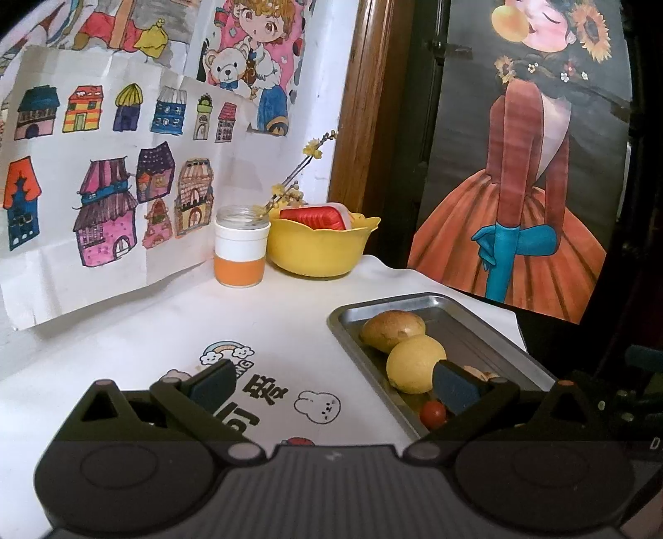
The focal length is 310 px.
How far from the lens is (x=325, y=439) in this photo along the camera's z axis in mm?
220

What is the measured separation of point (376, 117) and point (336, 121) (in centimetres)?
8.5

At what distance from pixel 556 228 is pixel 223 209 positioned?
0.807 m

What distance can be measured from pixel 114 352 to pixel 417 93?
84.0 centimetres

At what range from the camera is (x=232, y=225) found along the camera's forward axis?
39.6 cm

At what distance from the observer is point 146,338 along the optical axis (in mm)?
284

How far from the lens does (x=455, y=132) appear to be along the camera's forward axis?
26.68 inches

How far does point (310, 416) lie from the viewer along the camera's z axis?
240 mm

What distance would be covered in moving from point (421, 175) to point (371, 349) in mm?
577

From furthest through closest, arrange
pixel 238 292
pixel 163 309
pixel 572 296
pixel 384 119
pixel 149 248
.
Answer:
1. pixel 572 296
2. pixel 384 119
3. pixel 238 292
4. pixel 163 309
5. pixel 149 248

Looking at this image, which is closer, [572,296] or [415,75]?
[415,75]

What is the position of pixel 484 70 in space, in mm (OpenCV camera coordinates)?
(396, -573, 587)

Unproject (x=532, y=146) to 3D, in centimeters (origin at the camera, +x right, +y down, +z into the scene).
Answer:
(51.8, -36.8, 61.9)

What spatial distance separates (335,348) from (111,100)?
1.185 feet

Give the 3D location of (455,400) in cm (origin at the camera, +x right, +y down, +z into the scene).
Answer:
(4.9, 4.6, 11.2)

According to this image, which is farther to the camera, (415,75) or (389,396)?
(415,75)

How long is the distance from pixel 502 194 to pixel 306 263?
0.569m

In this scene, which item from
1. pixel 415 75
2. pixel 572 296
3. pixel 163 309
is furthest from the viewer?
pixel 572 296

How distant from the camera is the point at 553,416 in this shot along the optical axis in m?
0.064

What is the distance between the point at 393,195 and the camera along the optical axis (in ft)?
2.596

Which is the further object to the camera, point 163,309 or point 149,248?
point 163,309

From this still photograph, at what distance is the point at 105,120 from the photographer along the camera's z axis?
20.1 cm

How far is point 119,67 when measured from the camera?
0.184 metres
